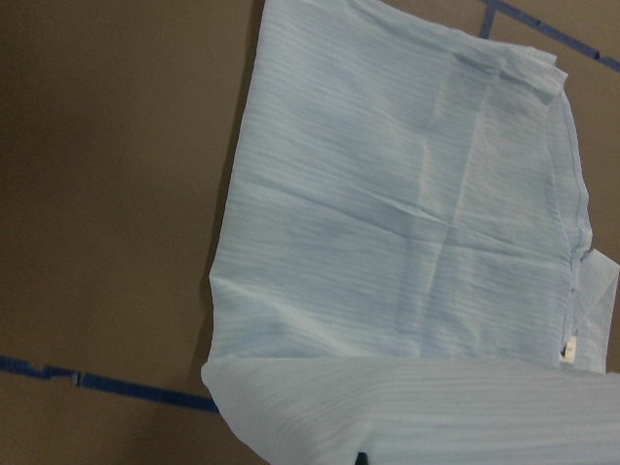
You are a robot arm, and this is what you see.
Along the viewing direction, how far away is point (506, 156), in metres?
0.419 m.
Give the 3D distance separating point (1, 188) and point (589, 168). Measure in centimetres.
50.5 cm.
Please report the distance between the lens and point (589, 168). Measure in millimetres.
443 mm.
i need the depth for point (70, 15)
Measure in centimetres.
32.2 cm.
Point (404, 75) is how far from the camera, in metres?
0.390 m.
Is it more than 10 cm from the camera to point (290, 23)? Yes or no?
Yes.
